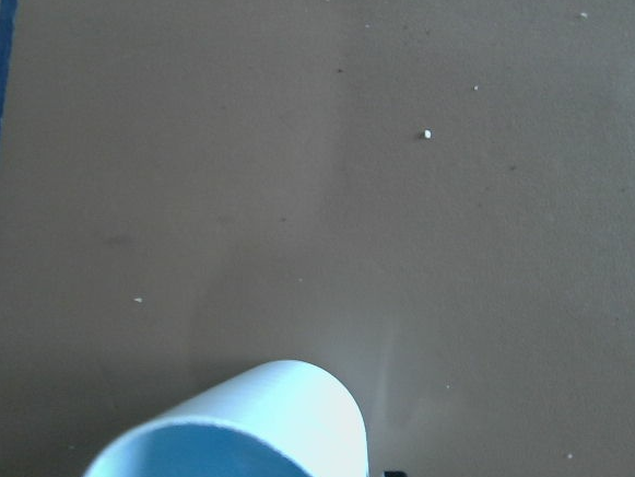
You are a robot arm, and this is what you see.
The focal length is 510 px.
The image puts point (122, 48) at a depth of 8 inches.
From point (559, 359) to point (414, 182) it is 3 inches.
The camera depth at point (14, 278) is 9 inches.
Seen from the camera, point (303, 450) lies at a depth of 5 inches.
